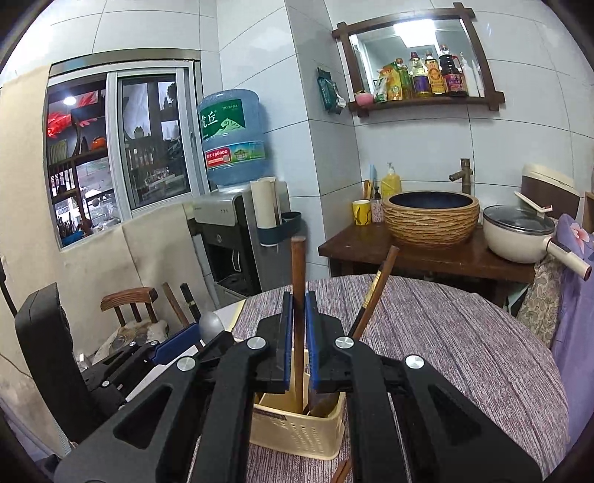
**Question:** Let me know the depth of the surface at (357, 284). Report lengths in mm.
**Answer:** 556 millimetres

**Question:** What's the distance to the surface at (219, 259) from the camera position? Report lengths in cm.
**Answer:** 100.4 centimetres

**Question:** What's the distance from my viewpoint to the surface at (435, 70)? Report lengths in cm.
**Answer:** 61.8 centimetres

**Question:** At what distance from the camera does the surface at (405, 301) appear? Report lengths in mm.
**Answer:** 453 millimetres

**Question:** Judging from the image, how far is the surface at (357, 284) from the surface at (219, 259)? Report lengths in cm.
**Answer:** 67.8 centimetres

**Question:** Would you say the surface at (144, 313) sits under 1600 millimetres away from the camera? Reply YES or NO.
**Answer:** YES

